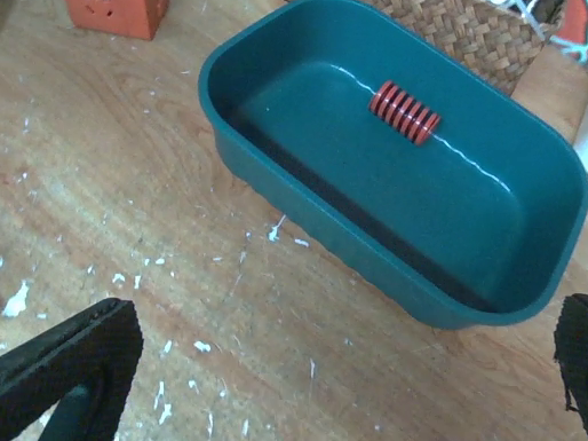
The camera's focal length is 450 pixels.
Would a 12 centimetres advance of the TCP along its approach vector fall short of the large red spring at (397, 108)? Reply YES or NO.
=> YES
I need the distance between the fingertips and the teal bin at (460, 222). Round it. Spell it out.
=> twenty-four centimetres
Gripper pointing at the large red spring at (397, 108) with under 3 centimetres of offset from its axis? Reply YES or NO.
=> NO
